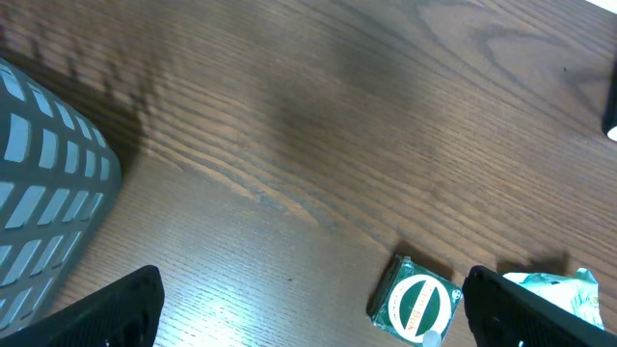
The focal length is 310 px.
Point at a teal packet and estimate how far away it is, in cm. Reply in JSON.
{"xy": [416, 298], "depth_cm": 26.8}
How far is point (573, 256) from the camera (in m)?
0.314
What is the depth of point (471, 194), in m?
0.313
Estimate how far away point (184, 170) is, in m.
0.289
